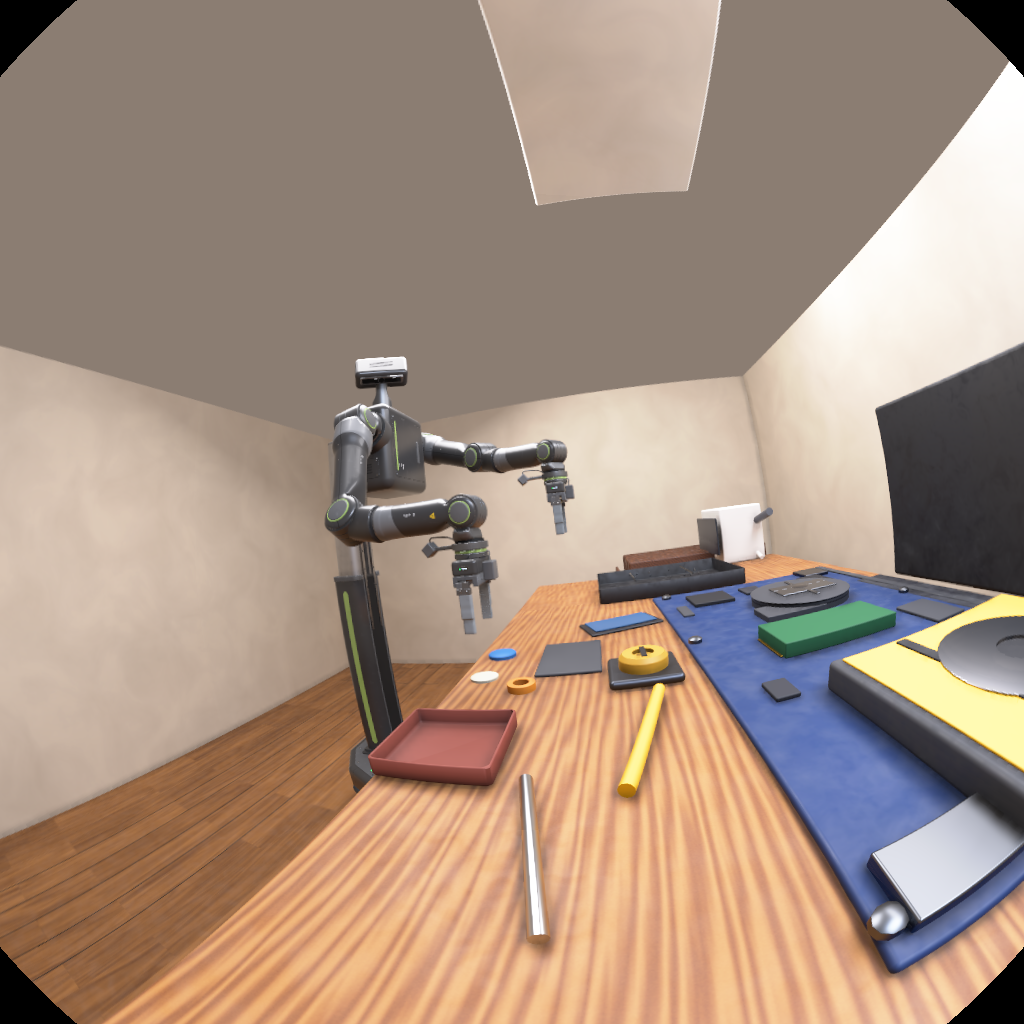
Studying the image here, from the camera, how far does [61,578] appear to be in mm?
952

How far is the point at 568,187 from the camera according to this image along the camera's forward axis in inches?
47.91

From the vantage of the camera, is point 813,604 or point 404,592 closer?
point 813,604

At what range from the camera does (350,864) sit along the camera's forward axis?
0.247 metres

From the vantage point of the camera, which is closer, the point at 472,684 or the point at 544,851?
the point at 544,851

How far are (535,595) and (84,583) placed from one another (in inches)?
83.76

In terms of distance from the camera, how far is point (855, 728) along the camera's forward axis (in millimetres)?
289

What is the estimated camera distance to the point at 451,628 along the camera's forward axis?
308.0 centimetres

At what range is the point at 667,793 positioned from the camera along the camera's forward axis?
0.319 m

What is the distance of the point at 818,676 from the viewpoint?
0.438 meters

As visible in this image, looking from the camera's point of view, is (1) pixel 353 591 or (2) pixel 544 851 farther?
(1) pixel 353 591

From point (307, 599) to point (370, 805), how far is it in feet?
9.265

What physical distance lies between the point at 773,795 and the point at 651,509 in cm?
266.9

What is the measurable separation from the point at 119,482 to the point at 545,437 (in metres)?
2.767

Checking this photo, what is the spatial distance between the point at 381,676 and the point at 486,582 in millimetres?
731

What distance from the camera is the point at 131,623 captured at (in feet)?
4.285

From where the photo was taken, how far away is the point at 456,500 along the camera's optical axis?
737mm

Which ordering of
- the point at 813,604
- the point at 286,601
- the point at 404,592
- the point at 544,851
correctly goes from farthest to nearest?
the point at 404,592 > the point at 286,601 > the point at 813,604 > the point at 544,851

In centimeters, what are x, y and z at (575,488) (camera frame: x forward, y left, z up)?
(291.6, -46.1, 17.1)

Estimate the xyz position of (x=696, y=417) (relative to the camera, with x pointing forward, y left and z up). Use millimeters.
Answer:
(2745, -1372, 703)

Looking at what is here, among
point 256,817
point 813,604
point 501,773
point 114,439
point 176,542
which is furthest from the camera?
point 176,542

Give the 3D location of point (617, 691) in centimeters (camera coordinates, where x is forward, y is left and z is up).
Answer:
(60.6, -17.3, -29.5)

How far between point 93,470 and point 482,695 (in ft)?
6.787
